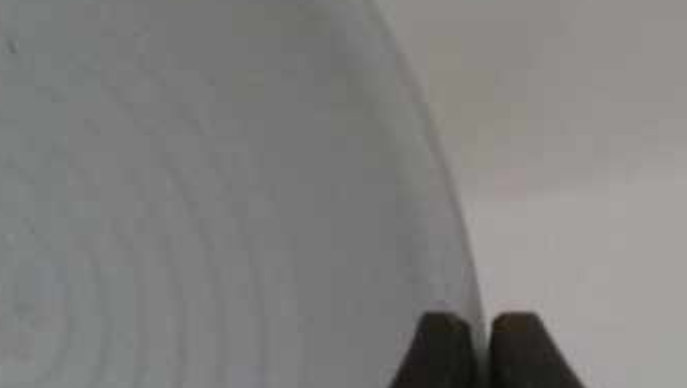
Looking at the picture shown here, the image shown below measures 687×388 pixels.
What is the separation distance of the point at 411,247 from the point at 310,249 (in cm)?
10.9

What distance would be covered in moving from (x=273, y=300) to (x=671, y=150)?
116 mm

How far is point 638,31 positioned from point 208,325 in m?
0.129

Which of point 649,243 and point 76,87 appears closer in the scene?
point 76,87

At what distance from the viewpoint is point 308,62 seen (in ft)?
0.466

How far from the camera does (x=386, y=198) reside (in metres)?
0.142

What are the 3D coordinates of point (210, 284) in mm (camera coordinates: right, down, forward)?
(-21, 14, 152)

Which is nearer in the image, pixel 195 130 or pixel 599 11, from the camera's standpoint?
pixel 195 130

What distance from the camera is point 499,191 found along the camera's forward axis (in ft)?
0.780

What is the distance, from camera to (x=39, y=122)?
0.156 m

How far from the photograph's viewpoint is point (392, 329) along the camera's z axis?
14.5 centimetres

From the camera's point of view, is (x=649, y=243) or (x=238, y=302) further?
(x=649, y=243)

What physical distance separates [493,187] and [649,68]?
5.0 cm

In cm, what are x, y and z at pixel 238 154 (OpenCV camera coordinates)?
(-1.6, -0.6, 14.7)

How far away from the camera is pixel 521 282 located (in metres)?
0.236

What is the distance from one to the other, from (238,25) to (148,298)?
4.7cm

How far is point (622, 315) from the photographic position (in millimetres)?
225

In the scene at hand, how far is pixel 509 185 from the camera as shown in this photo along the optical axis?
0.236 metres

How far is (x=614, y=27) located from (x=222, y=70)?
4.60 inches

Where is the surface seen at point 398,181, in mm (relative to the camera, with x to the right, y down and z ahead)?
(15, -3, 254)

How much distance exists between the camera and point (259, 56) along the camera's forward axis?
5.63 inches
